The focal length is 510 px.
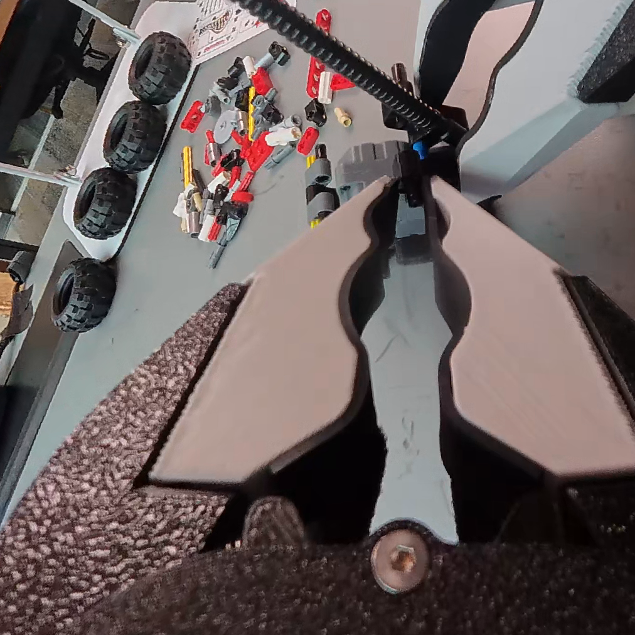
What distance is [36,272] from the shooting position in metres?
0.578

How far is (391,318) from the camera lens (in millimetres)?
213

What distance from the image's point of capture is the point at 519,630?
4.9 centimetres

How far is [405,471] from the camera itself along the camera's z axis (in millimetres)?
198

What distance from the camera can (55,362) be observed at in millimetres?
487

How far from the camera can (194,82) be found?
0.394 metres

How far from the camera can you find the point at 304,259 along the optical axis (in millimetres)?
104
